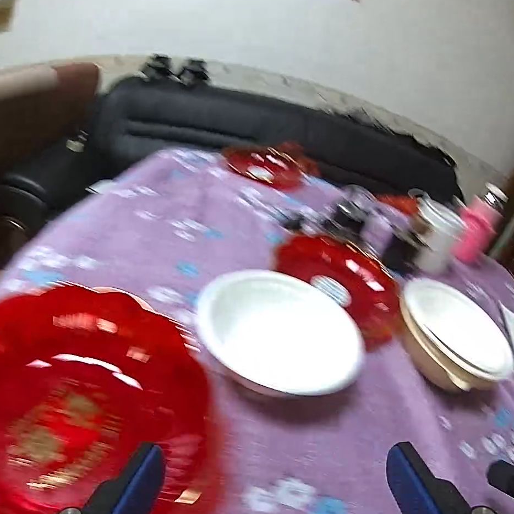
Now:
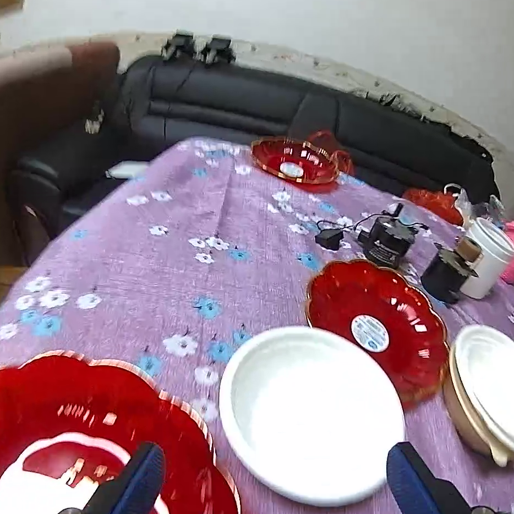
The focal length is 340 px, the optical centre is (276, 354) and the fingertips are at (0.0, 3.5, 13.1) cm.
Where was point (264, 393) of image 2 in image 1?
[239, 320]
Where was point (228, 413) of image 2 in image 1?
[205, 328]
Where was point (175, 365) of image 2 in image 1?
[161, 309]
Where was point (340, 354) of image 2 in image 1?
[302, 295]
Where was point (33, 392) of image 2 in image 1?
[41, 316]
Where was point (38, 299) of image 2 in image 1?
[39, 260]
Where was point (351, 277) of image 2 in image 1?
[312, 246]
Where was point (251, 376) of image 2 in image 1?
[227, 308]
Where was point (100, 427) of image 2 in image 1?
[97, 349]
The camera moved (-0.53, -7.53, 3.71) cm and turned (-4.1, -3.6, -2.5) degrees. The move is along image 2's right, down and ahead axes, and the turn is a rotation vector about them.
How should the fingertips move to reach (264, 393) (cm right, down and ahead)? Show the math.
Match in image 1: (239, 320)
Lens distortion: small
With the camera's turn undone = (239, 320) rotated by (4.1, 3.6, 2.5) degrees = (262, 294)
Disparity in y = 294 - 393 = -99 px
Pixels from centre = 294 - 354 = -60 px
Depth = (focal length * move down - pixels from centre * move ahead) / disparity = (340 * (-7.53) - (-60) * 3.71) / (-99) = (-2560.2 - (-222.6)) / (-99) = -2337.6 / (-99) = 23.6 cm
Right of the camera = (x - centre x) * depth / focal length = (264 - 276) * 23.6 / 340 = -0.8 cm
Down from the camera = (y - centre y) * depth / focal length = (393 - 354) * 23.6 / 340 = 2.7 cm
Offset = (right, down, depth) - fingertips = (-0.8, 2.7, 23.6) - (0.0, 3.5, 13.1) = (-0.8, -0.8, 10.5) cm
Between the fingers? no
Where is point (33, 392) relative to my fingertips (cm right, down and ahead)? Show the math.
Match in image 1: (41, 316)
Lens distortion: too large to triangulate
Depth ≈ 18.0 cm
Right of the camera ≈ -15.9 cm
Down from the camera ≈ 2.5 cm
Offset = (right, down, depth) - fingertips = (-15.9, 2.5, 18.0) - (0.0, 3.5, 13.1) = (-15.9, -1.0, 4.9) cm
Between the fingers? no
